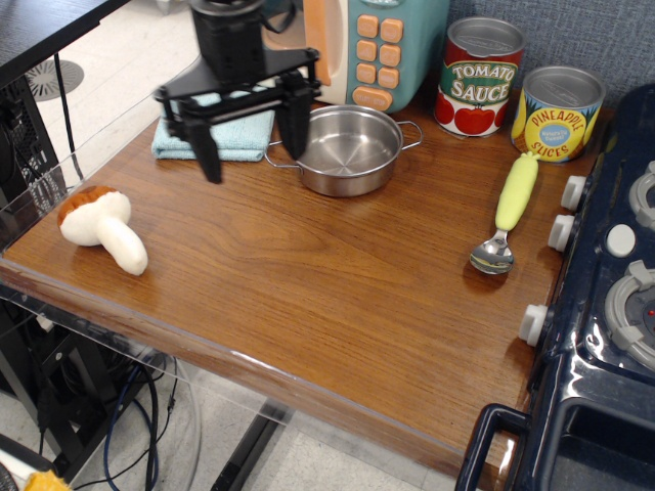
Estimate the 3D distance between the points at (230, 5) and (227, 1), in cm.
0.2
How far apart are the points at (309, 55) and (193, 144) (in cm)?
8.9
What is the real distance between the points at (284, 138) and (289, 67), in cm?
6.2
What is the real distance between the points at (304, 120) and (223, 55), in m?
0.07
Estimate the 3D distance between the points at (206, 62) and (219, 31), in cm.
4.7
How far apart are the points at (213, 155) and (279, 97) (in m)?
0.06
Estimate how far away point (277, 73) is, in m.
0.37
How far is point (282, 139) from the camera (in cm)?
42.6
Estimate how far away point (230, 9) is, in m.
0.33
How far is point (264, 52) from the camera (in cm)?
35.4
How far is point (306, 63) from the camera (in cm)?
37.6
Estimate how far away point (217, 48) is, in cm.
34.0
